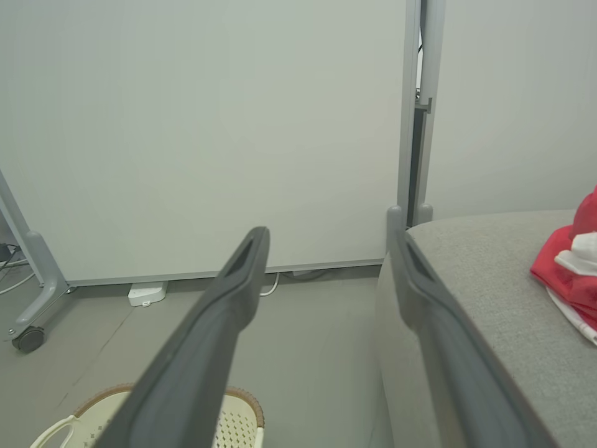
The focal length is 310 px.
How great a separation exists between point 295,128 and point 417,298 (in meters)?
0.666

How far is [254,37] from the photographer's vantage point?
2.024 feet

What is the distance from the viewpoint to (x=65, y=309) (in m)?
0.943

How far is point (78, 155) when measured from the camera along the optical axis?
0.754m

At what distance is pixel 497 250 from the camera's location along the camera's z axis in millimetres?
357

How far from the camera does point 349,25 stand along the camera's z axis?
59.5 centimetres

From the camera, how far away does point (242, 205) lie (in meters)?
0.793

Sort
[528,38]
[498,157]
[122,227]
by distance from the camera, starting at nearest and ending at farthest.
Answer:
[528,38] < [498,157] < [122,227]

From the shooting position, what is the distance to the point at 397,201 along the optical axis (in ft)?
2.517

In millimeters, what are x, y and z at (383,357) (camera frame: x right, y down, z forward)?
(128, 203, 453)

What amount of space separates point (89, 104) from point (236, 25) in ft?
1.208

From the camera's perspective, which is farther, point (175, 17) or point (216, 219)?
point (216, 219)

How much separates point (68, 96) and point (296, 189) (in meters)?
0.534

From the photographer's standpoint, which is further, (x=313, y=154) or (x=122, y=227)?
(x=122, y=227)

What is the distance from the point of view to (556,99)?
2.050 feet

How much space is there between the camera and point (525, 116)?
0.648 meters

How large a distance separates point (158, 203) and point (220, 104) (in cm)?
29.9

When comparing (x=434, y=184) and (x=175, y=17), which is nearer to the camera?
(x=175, y=17)

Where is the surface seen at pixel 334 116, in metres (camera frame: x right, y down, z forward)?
(0.080, -0.242, 0.680)

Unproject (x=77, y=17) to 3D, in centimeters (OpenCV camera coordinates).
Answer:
(-43.8, -40.9, 61.8)

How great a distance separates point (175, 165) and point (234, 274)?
73.3 cm

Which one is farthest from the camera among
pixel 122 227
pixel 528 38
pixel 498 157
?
pixel 122 227

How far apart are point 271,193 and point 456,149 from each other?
465mm
